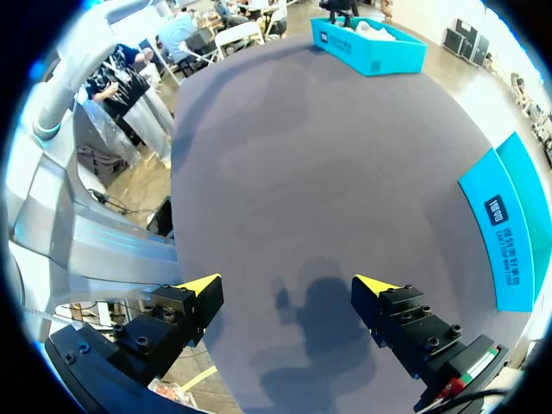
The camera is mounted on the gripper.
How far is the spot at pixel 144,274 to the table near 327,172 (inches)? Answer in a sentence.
As the crow flies, the spot at pixel 144,274 to the table near 327,172 is 27.5in.
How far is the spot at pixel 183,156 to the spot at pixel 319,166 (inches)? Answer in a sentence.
As the crow flies, the spot at pixel 183,156 to the spot at pixel 319,166 is 14.6in.
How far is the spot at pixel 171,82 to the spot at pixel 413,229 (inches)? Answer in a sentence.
As the crow flies, the spot at pixel 171,82 to the spot at pixel 413,229 is 185.3in.
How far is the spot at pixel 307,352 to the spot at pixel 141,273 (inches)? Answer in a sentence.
As the crow flies, the spot at pixel 307,352 to the spot at pixel 141,273 is 24.0in.
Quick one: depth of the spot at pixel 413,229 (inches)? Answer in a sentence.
The camera sees the spot at pixel 413,229 at a depth of 10.7in.
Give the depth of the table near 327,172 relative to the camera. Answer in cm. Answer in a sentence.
From the viewpoint of this photo, the table near 327,172 is 33.5cm away.
